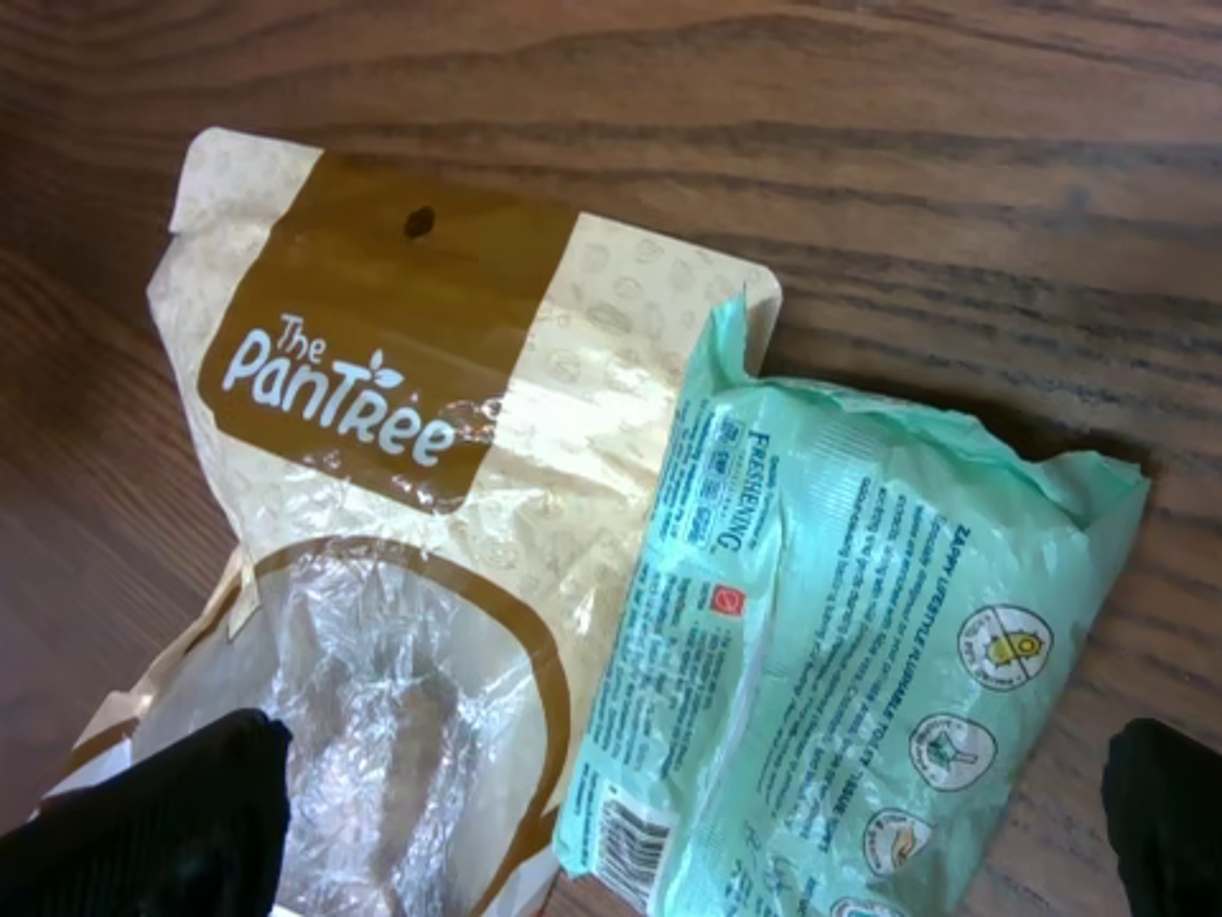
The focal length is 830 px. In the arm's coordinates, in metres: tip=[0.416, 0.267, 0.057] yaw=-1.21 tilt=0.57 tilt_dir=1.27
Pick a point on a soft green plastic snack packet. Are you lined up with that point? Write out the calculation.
Soft green plastic snack packet: pixel (879, 569)
Where the gripper would land: (829, 657)
Gap right in the image ≈ 0.009 m
Gap up in the image ≈ 0.016 m
Image right, in the arm's axes = (cos(yaw), sin(yaw)) = (cos(-1.21), sin(-1.21)) = (0.353, -0.936)
Image up, in the arm's axes = (-sin(yaw), cos(yaw)) = (0.936, 0.353)
Move = gap right × image right + gap up × image up = 0.009 × (0.353, -0.936) + 0.016 × (0.936, 0.353) = (0.018, -0.003) m
Target = tip + move = (0.416, 0.267) + (0.018, -0.003) = (0.434, 0.264) m
Distance to move = √(0.018² + (-0.003)²) = 0.018 m
Lined up (within 0.02 m)? 0.018 < 0.02, so yes
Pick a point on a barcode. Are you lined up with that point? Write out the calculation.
Barcode: pixel (630, 836)
Where the gripper would land: (829, 657)
Gap right in the image ≈ -0.039 m
Gap up in the image ≈ -0.042 m
Image right, in the arm's axes = (cos(yaw), sin(yaw)) = (cos(-1.21), sin(-1.21)) = (0.353, -0.936)
Image up, in the arm's axes = (-sin(yaw), cos(yaw)) = (0.936, 0.353)
Move = gap right × image right + gap up × image up = -0.039 × (0.353, -0.936) + (-0.042) × (0.936, 0.353) = (-0.053, 0.022) m
Target = tip + move = (0.416, 0.267) + (-0.053, 0.022) = (0.363, 0.289) m
Distance to move = √((-0.053)² + 0.022²) = 0.057 m
Lined up (within 0.02 m)? 0.057 ≥ 0.02, so no
